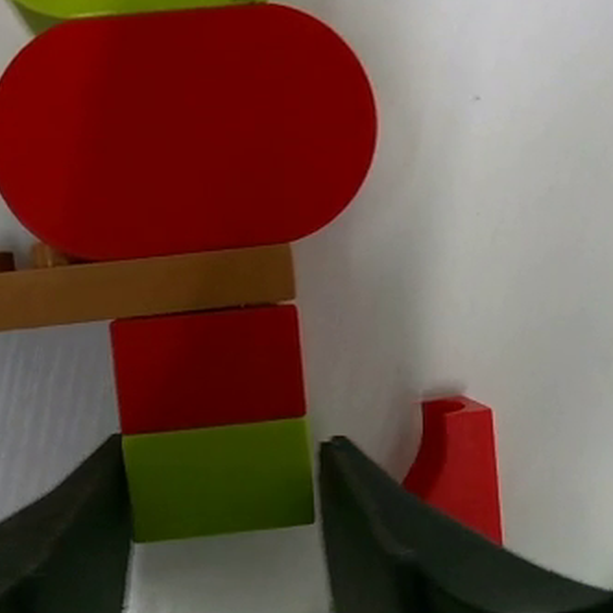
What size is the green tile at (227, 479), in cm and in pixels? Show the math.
Physical size ≈ 3.1 cm
Opposite edges: (129, 490), (311, 471)
Size in the image = √((311 - 129)² + (490 - 471)²) = 183 px
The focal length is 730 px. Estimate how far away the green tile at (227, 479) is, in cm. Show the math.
Depth = focal length · physical size / size in the image = 730 · 3.1 / 183 = 12.4 cm
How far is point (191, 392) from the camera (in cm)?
12.2
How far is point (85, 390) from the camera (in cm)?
15.1
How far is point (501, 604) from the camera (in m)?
0.069
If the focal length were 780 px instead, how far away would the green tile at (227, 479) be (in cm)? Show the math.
Depth = focal length · physical size / size in the image = 780 · 3.1 / 183 = 13.2 cm
